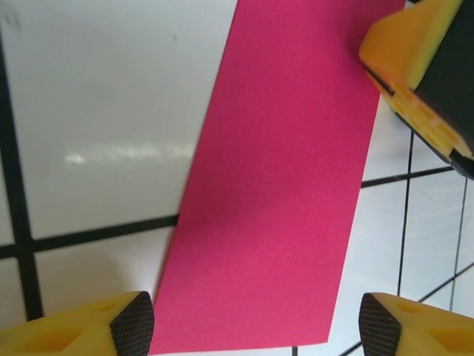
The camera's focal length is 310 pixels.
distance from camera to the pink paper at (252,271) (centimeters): 13
